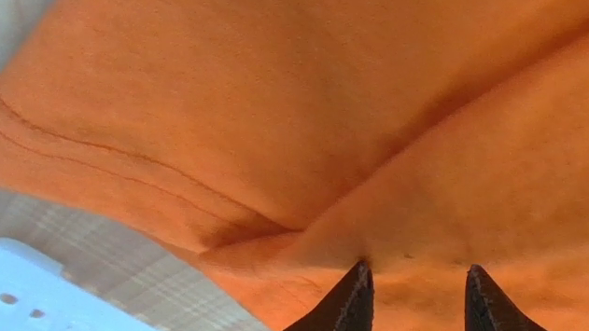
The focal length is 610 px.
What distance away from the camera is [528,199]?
0.131 metres

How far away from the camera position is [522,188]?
13.0cm

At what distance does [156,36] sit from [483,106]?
65mm

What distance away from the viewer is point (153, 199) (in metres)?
0.153

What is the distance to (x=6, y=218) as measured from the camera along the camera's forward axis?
201 millimetres

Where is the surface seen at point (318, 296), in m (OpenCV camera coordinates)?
(0.007, 0.035, 0.163)

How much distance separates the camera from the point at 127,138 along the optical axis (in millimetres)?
139

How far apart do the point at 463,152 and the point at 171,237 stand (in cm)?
7.8

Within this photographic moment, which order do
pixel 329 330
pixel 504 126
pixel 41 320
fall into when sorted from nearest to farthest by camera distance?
pixel 329 330, pixel 504 126, pixel 41 320

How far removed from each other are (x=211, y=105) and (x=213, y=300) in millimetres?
96

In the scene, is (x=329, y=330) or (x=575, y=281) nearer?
(x=329, y=330)

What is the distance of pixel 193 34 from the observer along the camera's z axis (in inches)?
4.80

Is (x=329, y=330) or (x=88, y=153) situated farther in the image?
(x=88, y=153)

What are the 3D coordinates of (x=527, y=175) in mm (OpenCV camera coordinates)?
(51, 2, 127)

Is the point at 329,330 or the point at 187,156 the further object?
the point at 187,156

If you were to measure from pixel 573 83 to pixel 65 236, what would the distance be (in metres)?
0.155

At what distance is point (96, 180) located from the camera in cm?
14.9

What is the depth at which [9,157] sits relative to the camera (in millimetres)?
145

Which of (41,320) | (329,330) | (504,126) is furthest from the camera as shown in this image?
(41,320)

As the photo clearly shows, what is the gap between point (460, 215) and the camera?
138mm

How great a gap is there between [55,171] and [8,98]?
0.066 ft

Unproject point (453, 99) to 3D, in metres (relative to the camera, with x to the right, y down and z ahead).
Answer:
(0.033, -0.014, 0.123)
